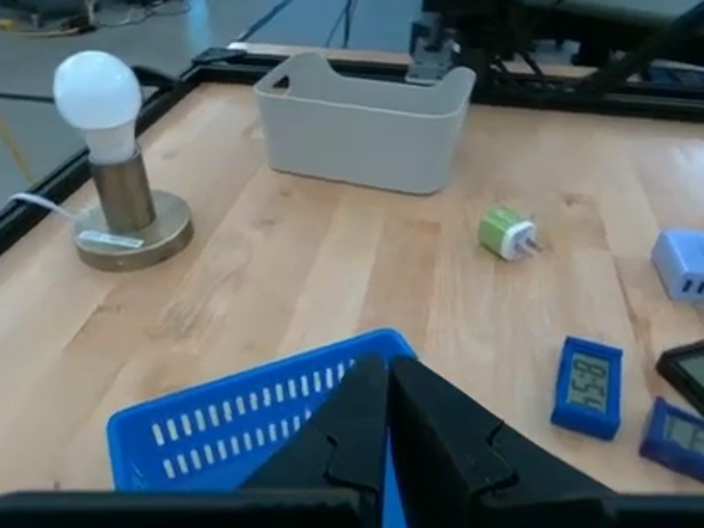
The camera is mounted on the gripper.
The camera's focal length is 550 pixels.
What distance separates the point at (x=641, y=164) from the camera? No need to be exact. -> The range from the camera to the point at (x=641, y=164) is 0.59 metres.
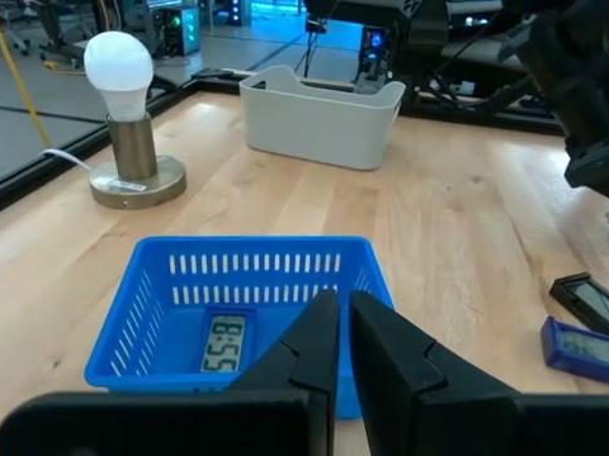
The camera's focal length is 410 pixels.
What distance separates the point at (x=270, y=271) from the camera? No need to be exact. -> The range from the camera to the point at (x=270, y=271) is 0.29 metres.
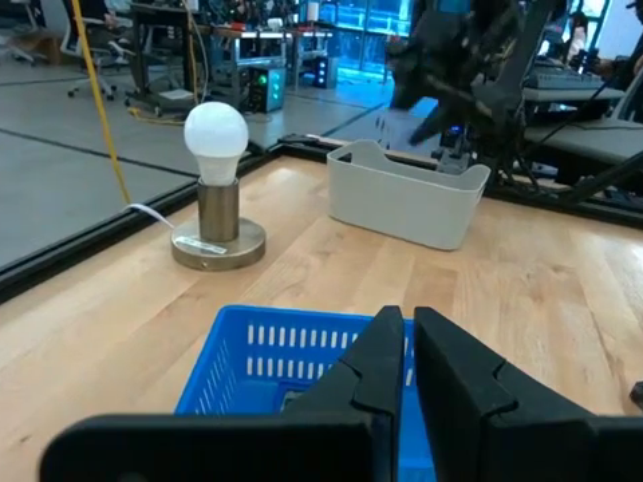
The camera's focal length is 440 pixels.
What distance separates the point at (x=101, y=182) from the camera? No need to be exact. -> The range from the camera to the point at (x=101, y=182) is 2.75 metres.
